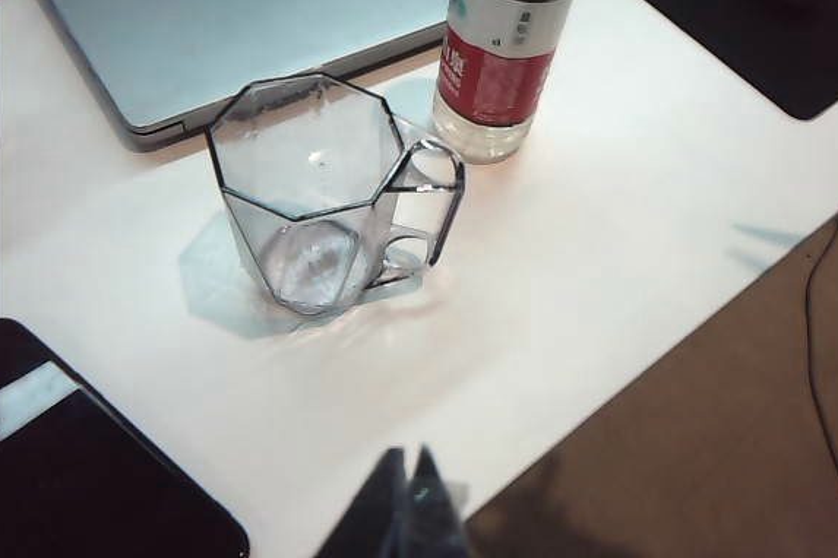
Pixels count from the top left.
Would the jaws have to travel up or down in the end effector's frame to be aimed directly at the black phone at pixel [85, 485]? down
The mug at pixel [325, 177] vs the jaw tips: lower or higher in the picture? higher
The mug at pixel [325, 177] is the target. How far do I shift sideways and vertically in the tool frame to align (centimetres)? left by 6.7 centimetres, down by 6.7 centimetres
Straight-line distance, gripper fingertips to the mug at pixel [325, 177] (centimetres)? approx. 24.9 centimetres
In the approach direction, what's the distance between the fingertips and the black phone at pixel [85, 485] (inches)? approx. 4.6 inches
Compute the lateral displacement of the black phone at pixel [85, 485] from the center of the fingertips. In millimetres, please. left by 149 millimetres
